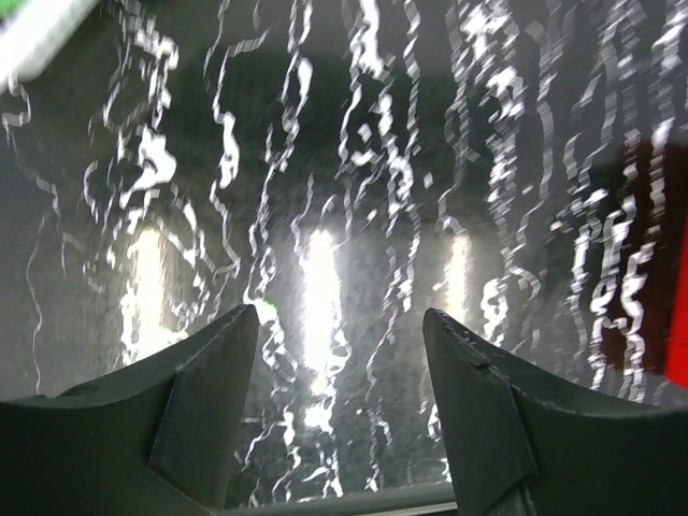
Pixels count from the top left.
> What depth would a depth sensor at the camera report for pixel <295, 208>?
Close to 341 millimeters.
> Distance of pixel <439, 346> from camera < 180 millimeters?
yes
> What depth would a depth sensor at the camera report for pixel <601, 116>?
Pixel <601, 116> sits about 406 millimeters away.
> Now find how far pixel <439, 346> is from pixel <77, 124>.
Best guess: 301 millimeters.
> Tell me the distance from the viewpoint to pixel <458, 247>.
383 millimeters, roughly.
